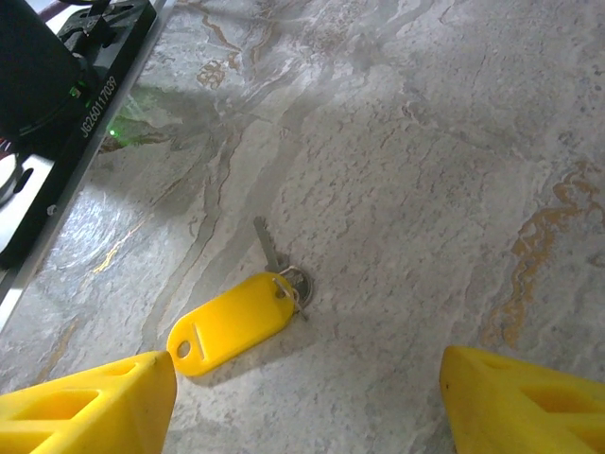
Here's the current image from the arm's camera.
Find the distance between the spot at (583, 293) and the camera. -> Around 11 centimeters.
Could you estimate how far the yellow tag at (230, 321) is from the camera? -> The camera is 13 centimeters from the yellow tag at (230, 321).
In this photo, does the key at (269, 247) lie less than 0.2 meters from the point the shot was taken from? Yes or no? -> yes
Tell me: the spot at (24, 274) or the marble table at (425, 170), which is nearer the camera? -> The marble table at (425, 170) is in front.
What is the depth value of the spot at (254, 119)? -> About 18 centimeters.
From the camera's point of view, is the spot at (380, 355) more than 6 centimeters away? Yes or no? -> yes
